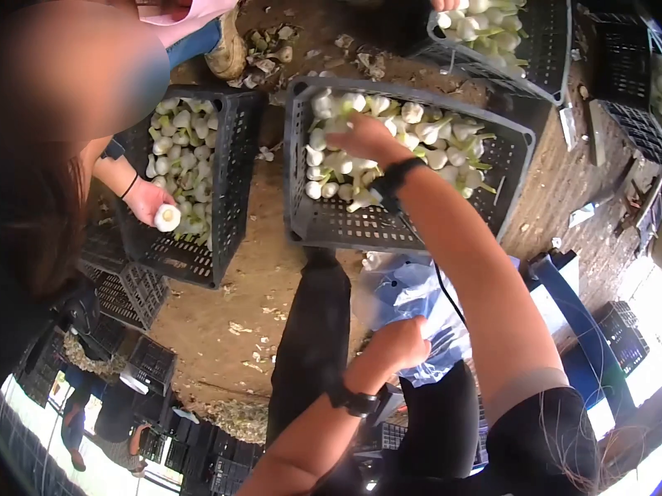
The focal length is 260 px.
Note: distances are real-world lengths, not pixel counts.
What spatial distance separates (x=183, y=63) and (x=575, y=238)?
1.28 metres

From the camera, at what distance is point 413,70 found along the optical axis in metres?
0.46

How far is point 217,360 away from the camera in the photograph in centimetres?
122.6

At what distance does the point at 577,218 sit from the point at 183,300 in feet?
5.01

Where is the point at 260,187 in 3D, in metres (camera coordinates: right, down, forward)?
(-0.191, -0.163, 0.654)

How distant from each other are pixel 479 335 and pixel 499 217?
0.35 meters

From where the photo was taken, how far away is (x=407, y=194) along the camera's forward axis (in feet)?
1.04

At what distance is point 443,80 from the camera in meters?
0.47

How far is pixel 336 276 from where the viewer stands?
2.082ft

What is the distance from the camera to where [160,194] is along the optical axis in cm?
43.2

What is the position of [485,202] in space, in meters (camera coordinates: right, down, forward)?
(0.351, -0.107, 0.498)

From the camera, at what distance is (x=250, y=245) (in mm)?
771

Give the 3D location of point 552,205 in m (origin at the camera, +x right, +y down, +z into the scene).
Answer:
(0.629, -0.126, 0.514)

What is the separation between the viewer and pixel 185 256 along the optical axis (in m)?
0.60

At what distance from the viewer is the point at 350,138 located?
0.37 metres

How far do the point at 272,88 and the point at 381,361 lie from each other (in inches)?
22.98
